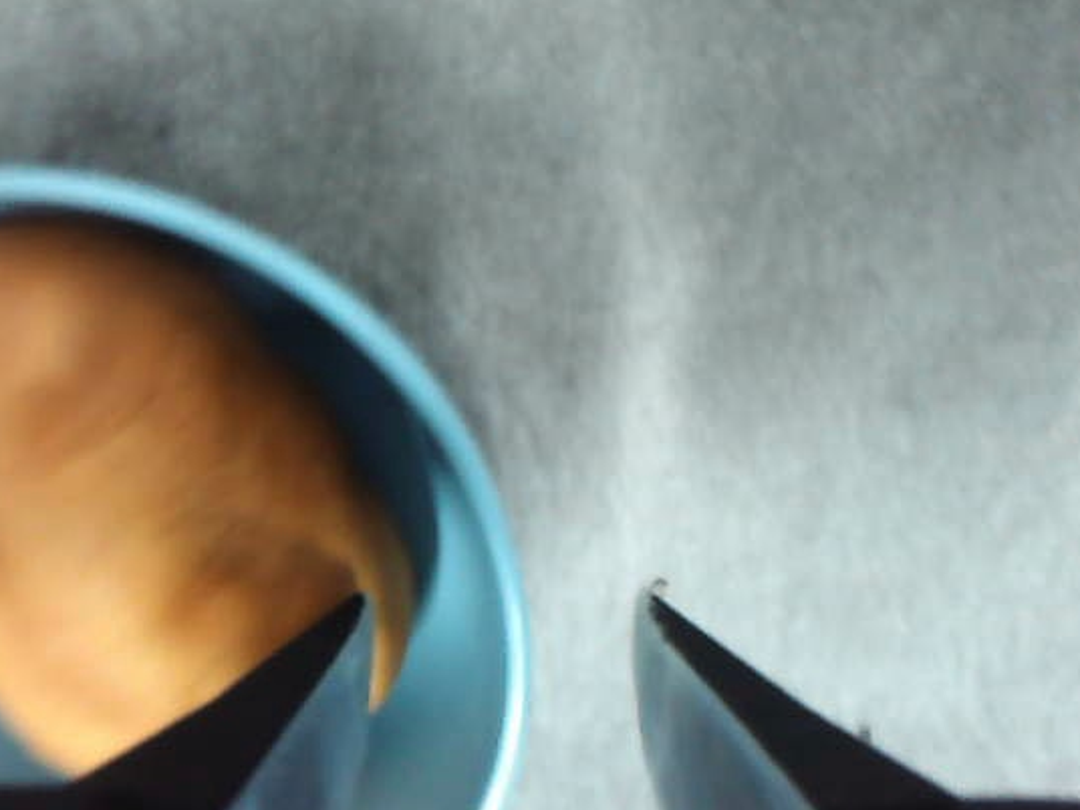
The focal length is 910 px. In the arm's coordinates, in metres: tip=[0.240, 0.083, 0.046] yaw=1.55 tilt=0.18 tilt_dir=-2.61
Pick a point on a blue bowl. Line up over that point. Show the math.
Blue bowl: at (450, 726)
Where the gripper would land: (513, 615)
Offset right in the picture: about -0.010 m
Offset up in the picture: about -0.023 m
Picture right, in the arm's axes = (cos(yaw), sin(yaw)) = (cos(1.55), sin(1.55)) = (0.021, 1.000)
Picture up, in the arm's axes = (-sin(yaw), cos(yaw)) = (-1.000, 0.021)
Move = offset right * picture right + offset up * picture up = -0.010 * (0.021, 1.000) + (-0.023) * (-1.000, 0.021) = (0.023, -0.010) m
Goal = tip + move = (0.240, 0.083) + (0.023, -0.010) = (0.263, 0.073) m
Distance to move = sqrt(0.023^2 + (-0.010)^2) = 0.025 m
Lined up already (within 0.02 m)? 0.025 >= 0.02, so no
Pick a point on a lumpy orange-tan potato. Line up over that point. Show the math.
Lumpy orange-tan potato: at (109, 504)
Where the gripper would land: (513, 615)
Offset right in the picture: about -0.048 m
Offset up in the picture: about 0.021 m
Picture right, in the arm's axes = (cos(yaw), sin(yaw)) = (cos(1.55), sin(1.55)) = (0.021, 1.000)
Picture up, in the arm's axes = (-sin(yaw), cos(yaw)) = (-1.000, 0.021)
Move = offset right * picture right + offset up * picture up = -0.048 * (0.021, 1.000) + 0.021 * (-1.000, 0.021) = (-0.022, -0.048) m
Goal = tip + move = (0.240, 0.083) + (-0.022, -0.048) = (0.218, 0.035) m
Distance to move = sqrt((-0.022)^2 + (-0.048)^2) = 0.053 m
Lined up already (within 0.02 m)? 0.053 >= 0.02, so no
